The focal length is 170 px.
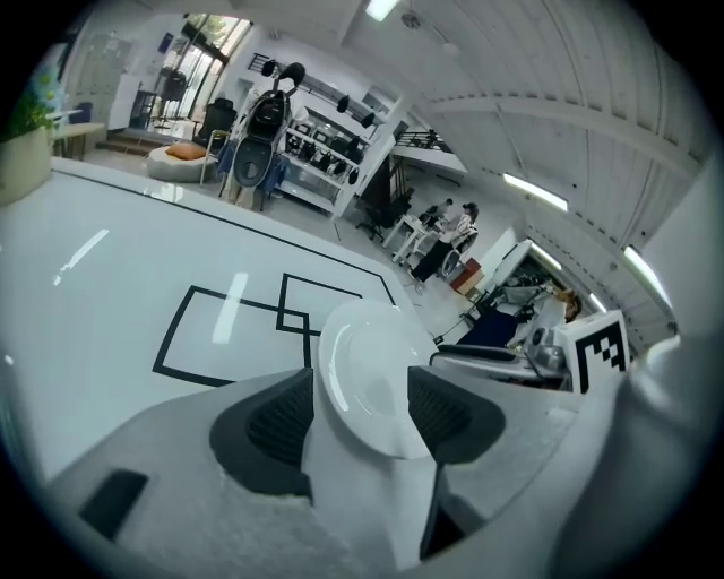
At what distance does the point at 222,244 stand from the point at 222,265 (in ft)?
0.103

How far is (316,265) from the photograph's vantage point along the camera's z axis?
0.209 metres

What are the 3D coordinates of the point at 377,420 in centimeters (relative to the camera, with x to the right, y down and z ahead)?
(1.1, 9.5, 10.1)

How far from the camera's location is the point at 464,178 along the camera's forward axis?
434.4 cm

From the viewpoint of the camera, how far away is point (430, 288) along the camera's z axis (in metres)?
3.308

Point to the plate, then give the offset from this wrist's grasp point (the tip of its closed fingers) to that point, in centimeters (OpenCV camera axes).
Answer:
(368, 380), offset (-0.2, 2.3, 1.5)

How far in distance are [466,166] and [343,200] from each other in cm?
315.7

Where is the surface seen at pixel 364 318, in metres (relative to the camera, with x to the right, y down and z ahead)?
(0.004, 0.035, 0.173)

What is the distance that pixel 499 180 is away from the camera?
9.747 feet

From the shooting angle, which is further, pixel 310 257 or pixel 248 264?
pixel 310 257

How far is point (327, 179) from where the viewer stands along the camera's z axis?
8.096ft

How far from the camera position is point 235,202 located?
4.666 ft

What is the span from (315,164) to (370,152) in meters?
0.973

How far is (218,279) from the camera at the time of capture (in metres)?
0.116

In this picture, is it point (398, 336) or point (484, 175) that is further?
point (484, 175)

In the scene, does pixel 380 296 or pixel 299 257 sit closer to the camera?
pixel 299 257

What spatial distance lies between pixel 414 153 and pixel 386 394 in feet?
22.860

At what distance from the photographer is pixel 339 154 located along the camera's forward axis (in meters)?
2.217
